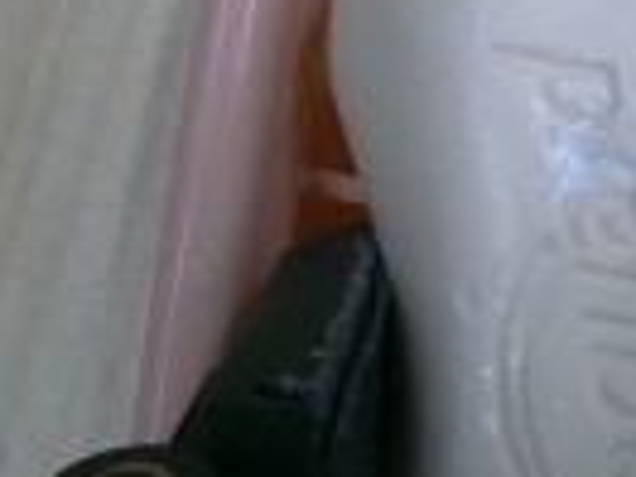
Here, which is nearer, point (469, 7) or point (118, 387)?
point (469, 7)

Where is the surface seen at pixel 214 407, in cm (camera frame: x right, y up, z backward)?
(-0.6, -1.1, -7.0)

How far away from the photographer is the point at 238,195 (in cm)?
10.7

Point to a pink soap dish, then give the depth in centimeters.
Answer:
[238, 69], 10.6 centimeters

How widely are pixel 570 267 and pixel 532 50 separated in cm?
1.6

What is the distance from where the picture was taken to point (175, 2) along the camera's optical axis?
0.138 meters

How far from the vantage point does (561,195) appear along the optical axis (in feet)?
0.244

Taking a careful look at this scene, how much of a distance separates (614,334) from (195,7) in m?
0.083

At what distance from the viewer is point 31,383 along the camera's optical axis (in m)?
0.140

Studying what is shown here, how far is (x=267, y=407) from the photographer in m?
0.069

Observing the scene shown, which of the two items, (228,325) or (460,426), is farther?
(228,325)

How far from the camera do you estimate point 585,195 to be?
7.4 cm

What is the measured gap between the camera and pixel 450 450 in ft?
0.250

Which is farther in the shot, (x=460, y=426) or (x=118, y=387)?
(x=118, y=387)

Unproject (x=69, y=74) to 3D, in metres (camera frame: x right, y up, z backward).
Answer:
(-0.031, 0.021, -0.141)

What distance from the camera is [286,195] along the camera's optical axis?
4.30 inches

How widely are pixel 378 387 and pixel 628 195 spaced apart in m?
0.025
